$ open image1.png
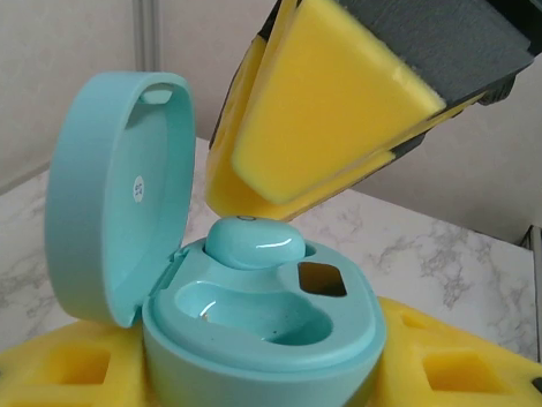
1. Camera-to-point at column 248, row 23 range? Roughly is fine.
About 75 centimetres.
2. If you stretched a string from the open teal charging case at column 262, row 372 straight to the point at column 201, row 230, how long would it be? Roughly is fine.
Straight line: 57 centimetres.
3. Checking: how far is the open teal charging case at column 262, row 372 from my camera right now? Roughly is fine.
It's 6 centimetres away.
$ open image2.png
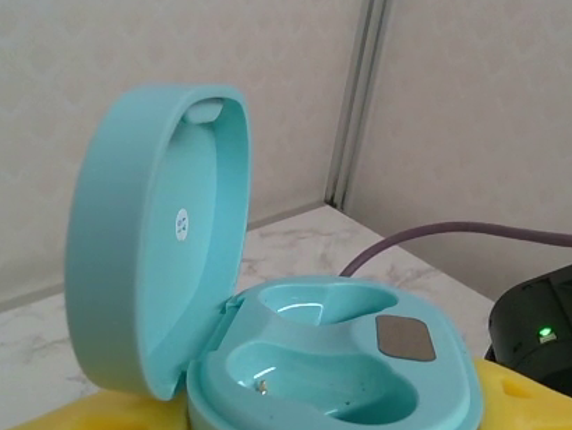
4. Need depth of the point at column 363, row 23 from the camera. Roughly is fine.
About 87 centimetres.
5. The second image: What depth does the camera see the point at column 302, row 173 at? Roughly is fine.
The depth is 94 centimetres.
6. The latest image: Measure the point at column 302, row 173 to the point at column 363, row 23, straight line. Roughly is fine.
~26 centimetres
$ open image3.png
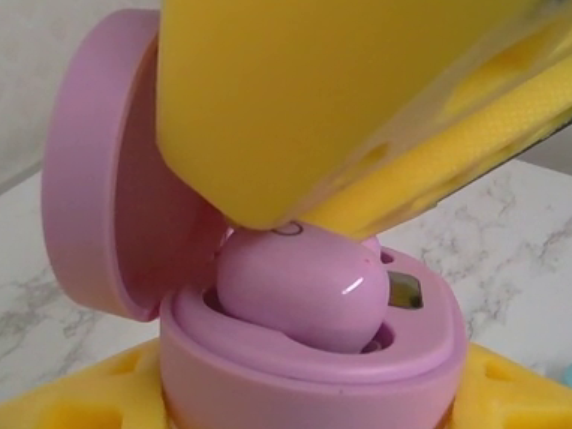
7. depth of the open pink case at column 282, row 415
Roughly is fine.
Its depth is about 6 centimetres.
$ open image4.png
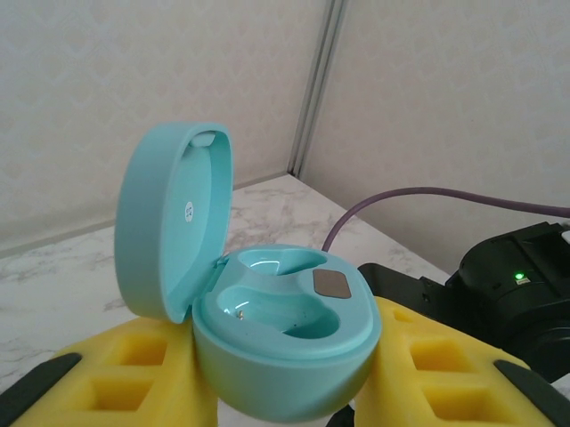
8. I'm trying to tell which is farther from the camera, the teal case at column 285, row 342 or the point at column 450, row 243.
I'd go with the point at column 450, row 243.
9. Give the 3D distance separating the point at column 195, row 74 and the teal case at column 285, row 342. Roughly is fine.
They're about 63 centimetres apart.
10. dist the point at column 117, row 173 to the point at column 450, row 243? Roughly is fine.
Estimated: 69 centimetres.
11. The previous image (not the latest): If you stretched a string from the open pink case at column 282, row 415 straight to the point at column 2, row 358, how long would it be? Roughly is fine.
About 46 centimetres apart.
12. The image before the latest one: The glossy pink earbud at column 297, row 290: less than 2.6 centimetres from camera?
no
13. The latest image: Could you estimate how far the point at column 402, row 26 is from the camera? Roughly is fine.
The camera is 70 centimetres from the point at column 402, row 26.
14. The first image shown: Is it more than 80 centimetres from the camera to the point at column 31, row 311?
no
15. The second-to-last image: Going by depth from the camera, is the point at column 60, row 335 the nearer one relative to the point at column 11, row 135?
yes
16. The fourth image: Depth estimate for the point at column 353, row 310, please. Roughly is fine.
Approximately 8 centimetres.
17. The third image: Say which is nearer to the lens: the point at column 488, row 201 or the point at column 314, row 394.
The point at column 314, row 394 is nearer the lens.
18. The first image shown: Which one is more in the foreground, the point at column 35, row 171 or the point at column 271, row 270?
The point at column 271, row 270, I think.
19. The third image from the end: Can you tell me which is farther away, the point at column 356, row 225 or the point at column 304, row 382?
The point at column 356, row 225, it's more distant.
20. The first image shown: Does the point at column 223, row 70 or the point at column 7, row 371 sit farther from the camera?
That's the point at column 223, row 70.
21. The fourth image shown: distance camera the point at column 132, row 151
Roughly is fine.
Somewhere near 61 centimetres.
